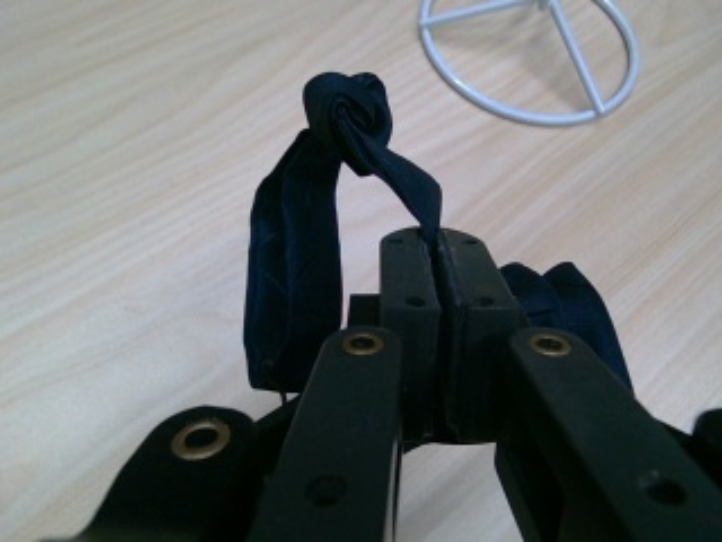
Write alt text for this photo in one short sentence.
A black robotic gripper holds a knotted dark navy fabric strip above a light wood-grain surface.
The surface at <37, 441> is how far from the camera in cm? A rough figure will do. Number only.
19
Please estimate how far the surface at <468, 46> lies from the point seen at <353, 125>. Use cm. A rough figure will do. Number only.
21
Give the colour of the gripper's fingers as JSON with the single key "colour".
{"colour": "black"}
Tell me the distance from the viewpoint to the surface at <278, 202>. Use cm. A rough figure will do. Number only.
13
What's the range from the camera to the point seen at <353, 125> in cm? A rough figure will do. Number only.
11
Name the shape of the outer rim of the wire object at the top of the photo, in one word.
Circular
